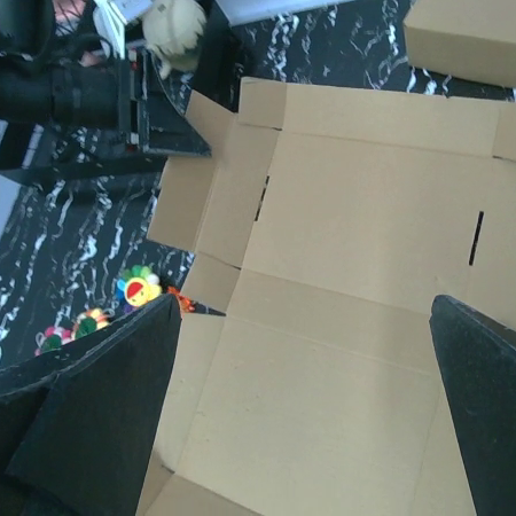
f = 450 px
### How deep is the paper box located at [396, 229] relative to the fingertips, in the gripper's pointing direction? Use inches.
about 10.2 inches

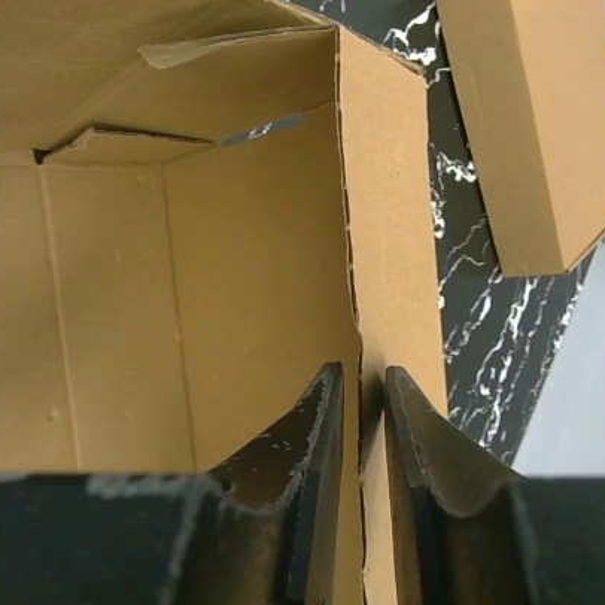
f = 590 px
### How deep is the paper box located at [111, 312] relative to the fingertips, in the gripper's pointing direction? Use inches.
about 4.1 inches

